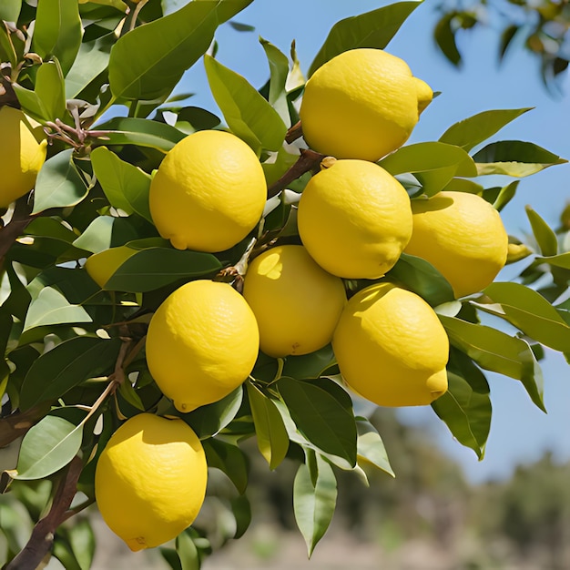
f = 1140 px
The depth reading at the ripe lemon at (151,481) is 0.64 meters.
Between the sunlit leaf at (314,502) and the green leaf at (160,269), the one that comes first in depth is the green leaf.
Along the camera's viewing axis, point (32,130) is 0.72 meters out.
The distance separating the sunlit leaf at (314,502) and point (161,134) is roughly 0.29 meters.
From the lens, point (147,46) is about 0.69 meters away.
